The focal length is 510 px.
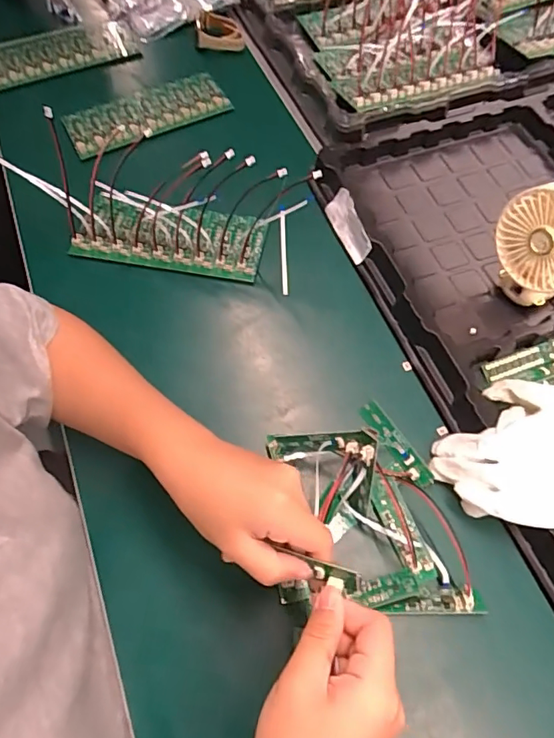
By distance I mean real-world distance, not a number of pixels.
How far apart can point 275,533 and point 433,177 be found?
451 mm

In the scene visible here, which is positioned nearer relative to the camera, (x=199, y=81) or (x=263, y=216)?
(x=263, y=216)

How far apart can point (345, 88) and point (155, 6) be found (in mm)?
315

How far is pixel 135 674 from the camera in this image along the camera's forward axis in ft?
1.24

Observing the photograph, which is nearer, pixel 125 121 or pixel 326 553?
pixel 326 553

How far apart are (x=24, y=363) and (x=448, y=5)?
66.0 centimetres

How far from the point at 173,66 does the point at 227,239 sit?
1.026 feet

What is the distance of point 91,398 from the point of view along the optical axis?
0.37 meters

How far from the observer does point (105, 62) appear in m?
0.67

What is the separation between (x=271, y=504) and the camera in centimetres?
28.2

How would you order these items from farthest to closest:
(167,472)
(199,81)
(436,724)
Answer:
1. (199,81)
2. (436,724)
3. (167,472)

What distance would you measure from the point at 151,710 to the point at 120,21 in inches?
32.44

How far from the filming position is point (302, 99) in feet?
2.08

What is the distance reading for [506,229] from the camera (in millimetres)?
453

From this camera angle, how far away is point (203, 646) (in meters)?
0.38

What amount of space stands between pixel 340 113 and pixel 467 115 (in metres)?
0.15

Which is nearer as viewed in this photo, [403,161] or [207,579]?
[207,579]

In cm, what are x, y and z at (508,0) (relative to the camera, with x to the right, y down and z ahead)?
(33.1, -52.6, 72.9)

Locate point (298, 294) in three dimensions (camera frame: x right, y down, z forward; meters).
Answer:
(0.022, -0.074, 0.511)

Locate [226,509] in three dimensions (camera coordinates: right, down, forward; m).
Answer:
(-0.029, 0.080, 0.292)

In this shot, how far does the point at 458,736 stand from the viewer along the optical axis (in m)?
0.35

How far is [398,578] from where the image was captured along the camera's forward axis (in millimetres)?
377

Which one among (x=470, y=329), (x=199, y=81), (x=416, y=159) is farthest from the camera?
(x=199, y=81)
